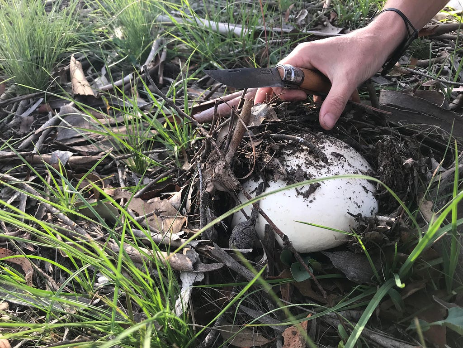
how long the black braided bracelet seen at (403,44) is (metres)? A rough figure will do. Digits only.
0.07
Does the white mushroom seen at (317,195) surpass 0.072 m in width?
yes
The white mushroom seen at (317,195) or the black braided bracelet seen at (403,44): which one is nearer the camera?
white mushroom
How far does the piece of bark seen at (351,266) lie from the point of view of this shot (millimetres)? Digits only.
450
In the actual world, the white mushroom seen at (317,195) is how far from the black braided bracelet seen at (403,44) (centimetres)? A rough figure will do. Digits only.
24
